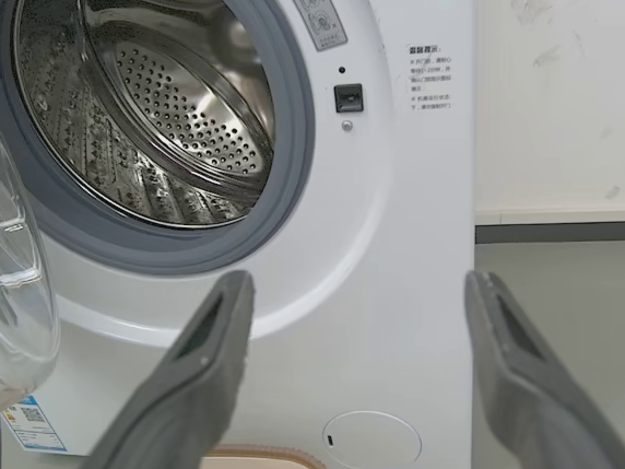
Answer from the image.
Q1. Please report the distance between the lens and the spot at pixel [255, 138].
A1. roughly 87.5 cm

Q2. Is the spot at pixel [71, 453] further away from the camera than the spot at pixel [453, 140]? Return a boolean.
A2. true

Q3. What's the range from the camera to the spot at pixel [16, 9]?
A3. roughly 52.8 cm

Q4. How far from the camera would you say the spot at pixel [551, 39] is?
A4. roughly 89.3 cm

